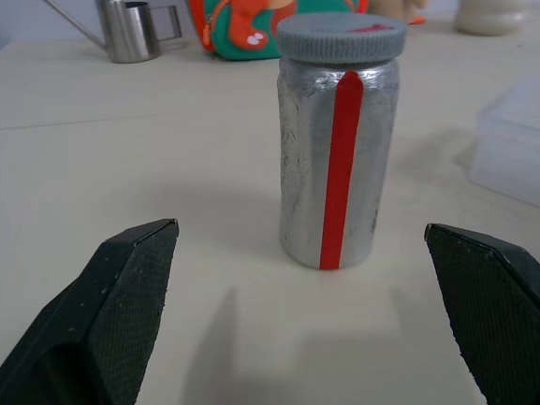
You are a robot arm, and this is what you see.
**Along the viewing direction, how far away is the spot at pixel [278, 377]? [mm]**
roughly 131 mm

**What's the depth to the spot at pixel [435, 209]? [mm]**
roughly 212 mm

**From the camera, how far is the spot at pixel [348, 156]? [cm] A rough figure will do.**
roughly 14 cm

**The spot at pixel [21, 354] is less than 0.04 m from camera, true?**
no

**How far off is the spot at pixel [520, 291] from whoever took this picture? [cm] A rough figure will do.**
roughly 6 cm

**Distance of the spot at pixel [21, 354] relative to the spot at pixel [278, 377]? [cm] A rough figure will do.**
roughly 9 cm

